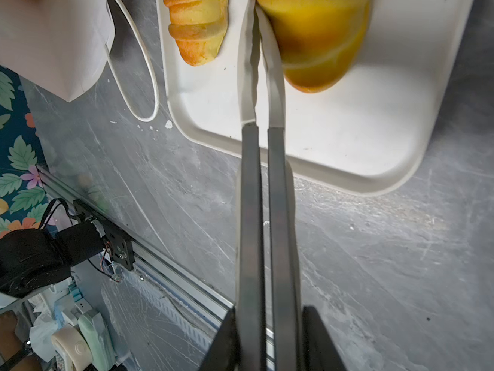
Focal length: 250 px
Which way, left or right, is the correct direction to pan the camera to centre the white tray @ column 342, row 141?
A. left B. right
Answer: B
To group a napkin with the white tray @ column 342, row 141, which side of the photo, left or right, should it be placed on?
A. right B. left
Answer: A
